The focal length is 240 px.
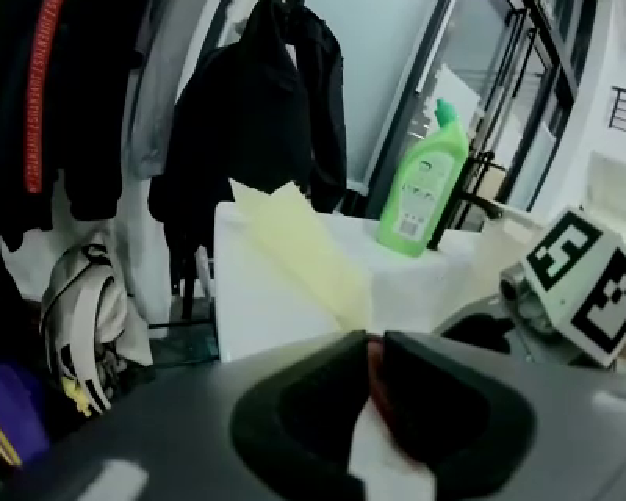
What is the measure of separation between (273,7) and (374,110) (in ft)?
3.091

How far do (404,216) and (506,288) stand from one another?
0.631 ft

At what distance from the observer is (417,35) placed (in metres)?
0.852

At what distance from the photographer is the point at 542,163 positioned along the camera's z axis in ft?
6.120

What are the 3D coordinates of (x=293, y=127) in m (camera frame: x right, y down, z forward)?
(-0.038, -0.193, 0.350)

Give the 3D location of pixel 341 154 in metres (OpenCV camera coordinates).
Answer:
(0.057, -0.206, 0.478)

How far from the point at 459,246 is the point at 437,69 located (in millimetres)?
1186

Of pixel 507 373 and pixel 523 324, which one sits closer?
pixel 507 373

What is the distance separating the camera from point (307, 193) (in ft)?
1.686

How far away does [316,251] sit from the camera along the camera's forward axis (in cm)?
23.4

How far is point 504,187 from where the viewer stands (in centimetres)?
178.7

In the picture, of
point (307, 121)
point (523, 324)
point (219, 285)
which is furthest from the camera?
point (307, 121)

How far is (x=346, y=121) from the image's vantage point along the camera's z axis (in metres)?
1.056

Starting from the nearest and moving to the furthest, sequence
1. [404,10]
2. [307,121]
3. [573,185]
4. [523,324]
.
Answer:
[523,324] < [307,121] < [404,10] < [573,185]

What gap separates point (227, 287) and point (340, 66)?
0.524 metres

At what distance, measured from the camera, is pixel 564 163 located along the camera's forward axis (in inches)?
68.09

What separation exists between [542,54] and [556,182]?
1650 mm

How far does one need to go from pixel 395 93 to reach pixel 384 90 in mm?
71

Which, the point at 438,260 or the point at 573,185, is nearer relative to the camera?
the point at 438,260

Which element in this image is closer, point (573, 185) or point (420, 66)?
point (420, 66)

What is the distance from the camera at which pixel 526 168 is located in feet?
5.841

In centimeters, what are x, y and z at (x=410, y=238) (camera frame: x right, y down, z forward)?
(14.3, -1.5, 32.9)

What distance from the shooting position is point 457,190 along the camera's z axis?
1.137ft
